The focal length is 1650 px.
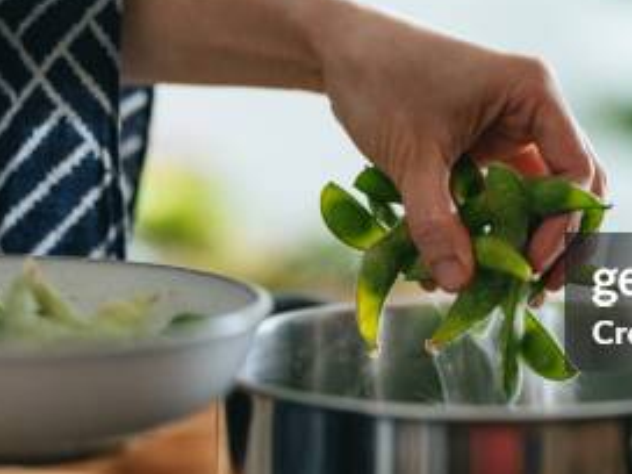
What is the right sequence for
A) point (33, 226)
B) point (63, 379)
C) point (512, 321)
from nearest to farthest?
point (63, 379) → point (512, 321) → point (33, 226)

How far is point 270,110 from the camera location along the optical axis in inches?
110

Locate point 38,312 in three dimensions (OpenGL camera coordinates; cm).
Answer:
(-12, -3, -73)

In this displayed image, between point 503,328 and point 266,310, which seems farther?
point 503,328

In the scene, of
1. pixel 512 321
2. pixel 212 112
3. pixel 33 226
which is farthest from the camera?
pixel 212 112

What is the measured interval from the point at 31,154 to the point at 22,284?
0.95 feet

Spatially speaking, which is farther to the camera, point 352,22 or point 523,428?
point 352,22

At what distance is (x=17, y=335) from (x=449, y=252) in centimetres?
26

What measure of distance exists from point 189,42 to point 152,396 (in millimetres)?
427

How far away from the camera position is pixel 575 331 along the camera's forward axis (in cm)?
88

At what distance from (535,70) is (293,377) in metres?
0.22

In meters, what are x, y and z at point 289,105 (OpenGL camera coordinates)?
(-0.05, 0.22, -2.82)

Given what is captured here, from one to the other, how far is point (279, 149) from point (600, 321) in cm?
200

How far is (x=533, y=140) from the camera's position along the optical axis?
928mm

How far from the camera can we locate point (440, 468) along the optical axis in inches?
25.6

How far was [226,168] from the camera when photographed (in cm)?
278

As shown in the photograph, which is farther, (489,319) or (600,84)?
(600,84)

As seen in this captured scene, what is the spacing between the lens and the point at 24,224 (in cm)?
102

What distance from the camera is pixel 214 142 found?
9.03 ft

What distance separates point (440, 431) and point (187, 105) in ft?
6.86

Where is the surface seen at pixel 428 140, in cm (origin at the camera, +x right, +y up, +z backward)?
(6, 5, -91)

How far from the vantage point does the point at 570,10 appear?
3108mm

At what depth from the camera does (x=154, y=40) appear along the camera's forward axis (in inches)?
40.1
